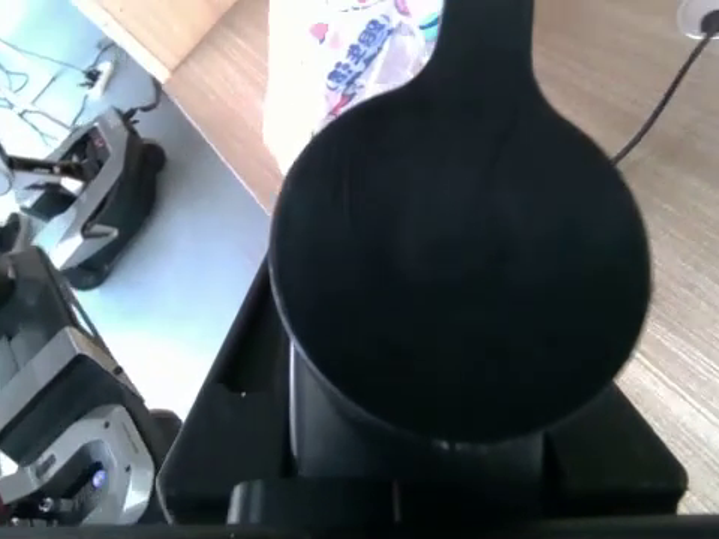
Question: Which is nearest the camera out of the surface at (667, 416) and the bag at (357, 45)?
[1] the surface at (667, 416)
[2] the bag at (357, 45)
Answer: 1

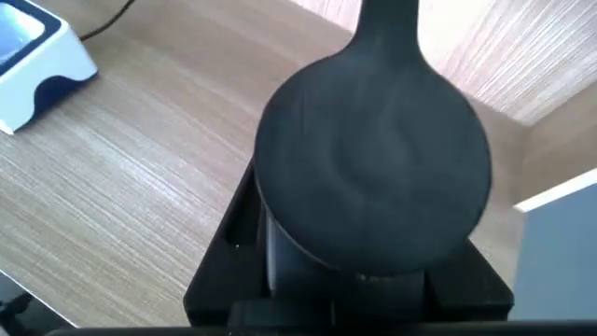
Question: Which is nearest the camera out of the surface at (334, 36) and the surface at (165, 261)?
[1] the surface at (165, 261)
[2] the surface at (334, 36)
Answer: 1

